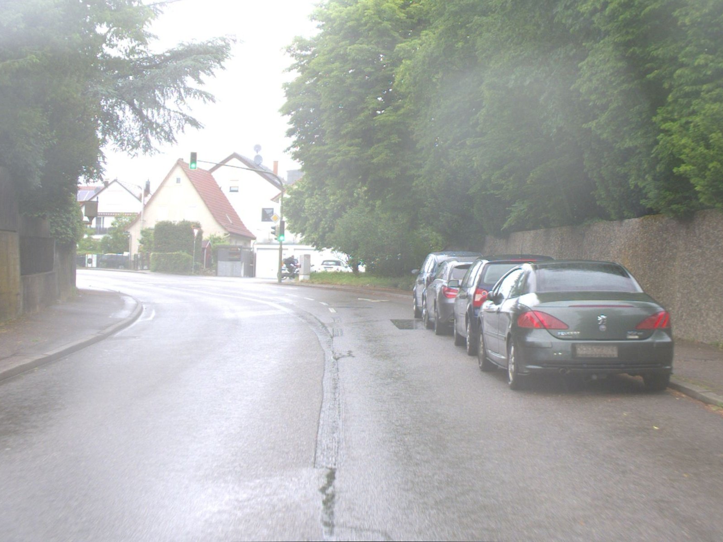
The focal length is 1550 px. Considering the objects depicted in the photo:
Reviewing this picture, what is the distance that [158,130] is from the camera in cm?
5399

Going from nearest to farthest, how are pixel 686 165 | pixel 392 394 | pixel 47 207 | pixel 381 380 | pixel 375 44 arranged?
pixel 392 394 < pixel 381 380 < pixel 686 165 < pixel 47 207 < pixel 375 44

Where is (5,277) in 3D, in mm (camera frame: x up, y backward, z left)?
(-116, -28215, 6494)

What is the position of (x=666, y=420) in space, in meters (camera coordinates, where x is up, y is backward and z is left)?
(-1.35, -14.14, -2.78)

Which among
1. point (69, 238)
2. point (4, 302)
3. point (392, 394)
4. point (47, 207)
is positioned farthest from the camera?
point (69, 238)

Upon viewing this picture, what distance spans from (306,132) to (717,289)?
42726 mm

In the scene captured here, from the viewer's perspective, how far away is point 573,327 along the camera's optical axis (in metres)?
16.3

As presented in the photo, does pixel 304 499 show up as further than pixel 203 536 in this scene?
Yes

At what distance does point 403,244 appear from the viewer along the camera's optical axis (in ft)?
246

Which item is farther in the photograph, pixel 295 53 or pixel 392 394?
pixel 295 53

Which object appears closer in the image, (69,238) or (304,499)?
(304,499)

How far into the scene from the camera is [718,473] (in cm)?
1080

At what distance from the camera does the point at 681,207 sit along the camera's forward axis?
26292mm

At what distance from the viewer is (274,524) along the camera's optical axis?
8.78 meters

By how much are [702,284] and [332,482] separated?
672 inches

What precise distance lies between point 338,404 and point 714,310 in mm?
11457

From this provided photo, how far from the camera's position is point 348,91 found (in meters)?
62.5

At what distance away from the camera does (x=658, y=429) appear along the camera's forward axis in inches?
530

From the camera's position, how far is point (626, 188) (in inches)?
1249

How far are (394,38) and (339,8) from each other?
249 inches

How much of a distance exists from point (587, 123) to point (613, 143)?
2.18ft

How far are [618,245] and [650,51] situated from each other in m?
9.94

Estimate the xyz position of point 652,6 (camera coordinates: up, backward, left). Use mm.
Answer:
(4220, -24825, -4660)
